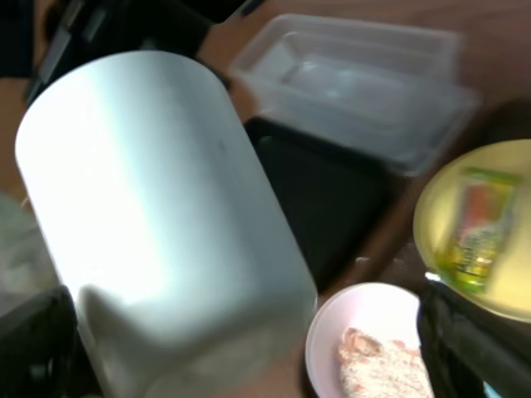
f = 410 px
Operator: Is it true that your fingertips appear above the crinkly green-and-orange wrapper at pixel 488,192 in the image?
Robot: no
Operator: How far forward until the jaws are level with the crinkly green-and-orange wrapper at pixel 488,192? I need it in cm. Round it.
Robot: roughly 29 centimetres
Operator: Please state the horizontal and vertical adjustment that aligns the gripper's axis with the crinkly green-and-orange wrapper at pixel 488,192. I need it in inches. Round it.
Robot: right: 10 inches, then down: 5 inches
